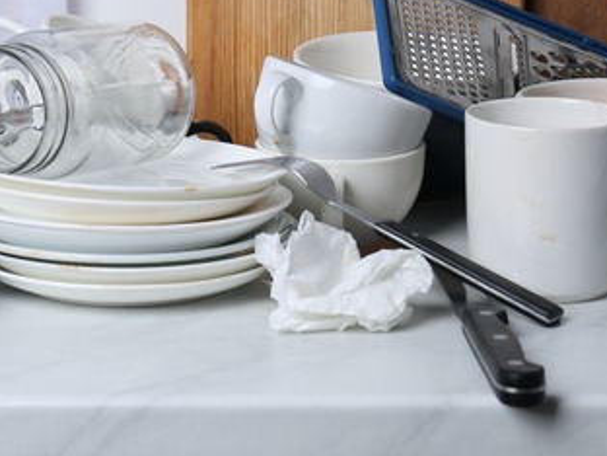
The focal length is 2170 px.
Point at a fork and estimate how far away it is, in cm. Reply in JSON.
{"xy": [415, 242], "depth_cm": 108.8}
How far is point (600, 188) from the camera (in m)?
1.05
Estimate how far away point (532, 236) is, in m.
1.06
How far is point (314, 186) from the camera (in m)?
1.12
